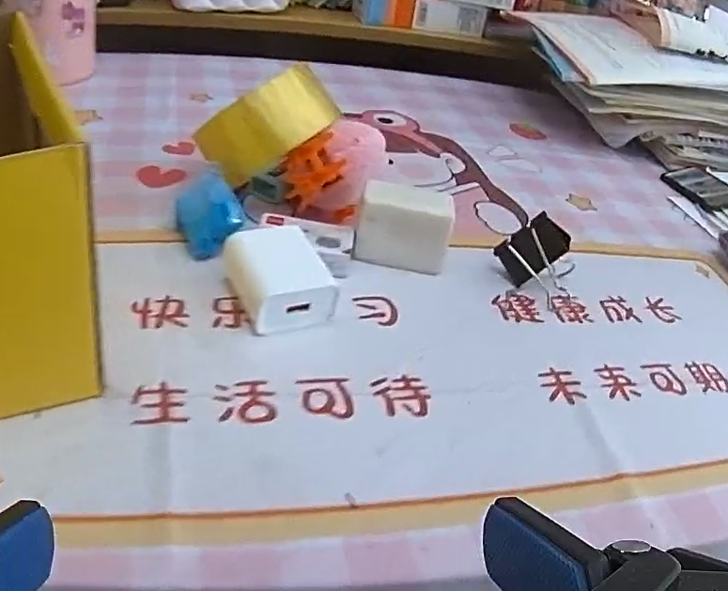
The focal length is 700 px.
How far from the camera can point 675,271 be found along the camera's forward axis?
0.479m

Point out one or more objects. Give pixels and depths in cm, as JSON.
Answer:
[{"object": "cream block", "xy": [403, 227], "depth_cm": 39.3}, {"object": "blue toy", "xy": [209, 223], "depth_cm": 37.4}, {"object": "yellow tape roll", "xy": [265, 122], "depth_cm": 39.3}, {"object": "white charger", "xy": [281, 279], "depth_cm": 33.3}, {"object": "black binder clip", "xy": [530, 249], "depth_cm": 40.4}]

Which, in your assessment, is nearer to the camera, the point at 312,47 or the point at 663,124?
the point at 663,124

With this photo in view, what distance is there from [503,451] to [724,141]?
0.510m

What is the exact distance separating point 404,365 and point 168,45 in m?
0.524

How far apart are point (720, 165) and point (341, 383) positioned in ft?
1.742

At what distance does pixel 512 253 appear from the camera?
0.411m

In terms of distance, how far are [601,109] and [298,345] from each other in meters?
0.438

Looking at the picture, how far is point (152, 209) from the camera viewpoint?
1.358ft

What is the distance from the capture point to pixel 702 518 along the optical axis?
0.291m

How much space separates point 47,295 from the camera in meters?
0.240

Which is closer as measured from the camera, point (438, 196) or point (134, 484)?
point (134, 484)

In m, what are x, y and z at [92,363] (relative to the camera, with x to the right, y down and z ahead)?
(-0.110, 0.027, 0.270)

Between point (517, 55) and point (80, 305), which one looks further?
point (517, 55)

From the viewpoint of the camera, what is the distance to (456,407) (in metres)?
0.322

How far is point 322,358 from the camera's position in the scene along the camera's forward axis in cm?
33.2

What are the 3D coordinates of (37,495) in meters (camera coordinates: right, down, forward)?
(-0.122, 0.075, 0.236)

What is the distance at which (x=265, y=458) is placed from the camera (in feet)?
0.904
